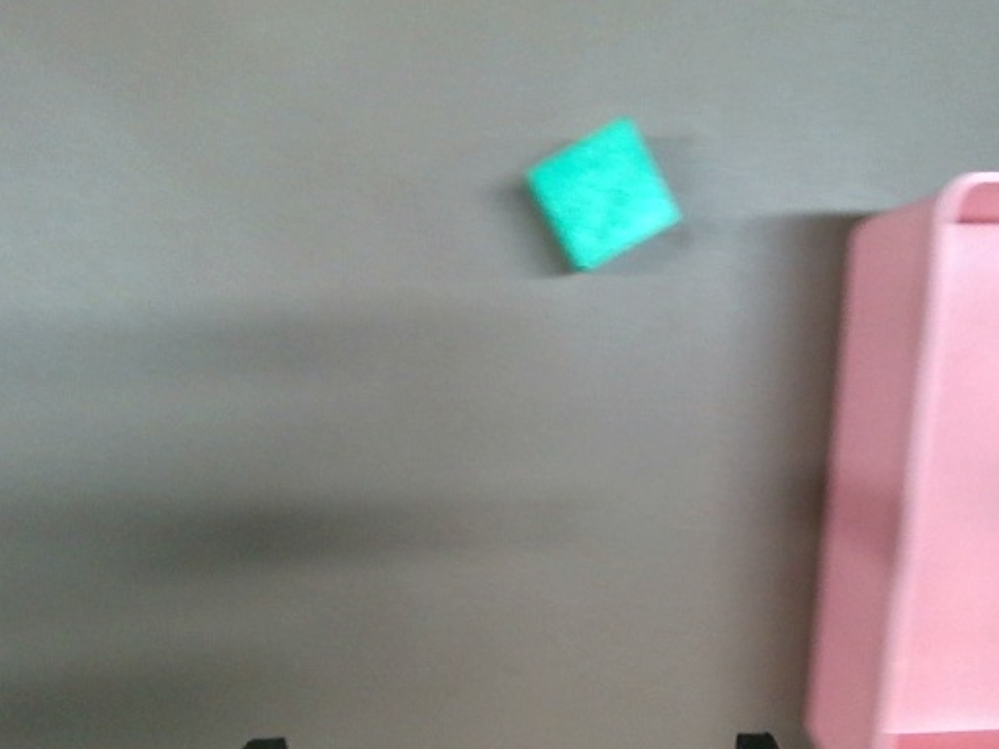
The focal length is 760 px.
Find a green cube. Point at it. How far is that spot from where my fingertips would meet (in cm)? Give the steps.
Where the fingertips would meet: at (514, 745), depth: about 16.4 cm
Green cube: at (603, 190), depth: about 31.8 cm
Forward = object depth - fingertip depth = 31.8 - 16.4 = 15.4 cm
Right of the fingertips: about 2.7 cm
Down from the fingertips: about -17.8 cm
Total distance = sqrt(forward^2 + right^2 + down^2) = sqrt(15.4^2 + 2.7^2 + (-17.8)^2) = 23.7 cm
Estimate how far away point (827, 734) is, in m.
0.416
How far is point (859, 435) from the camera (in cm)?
37.1
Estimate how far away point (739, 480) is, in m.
0.411
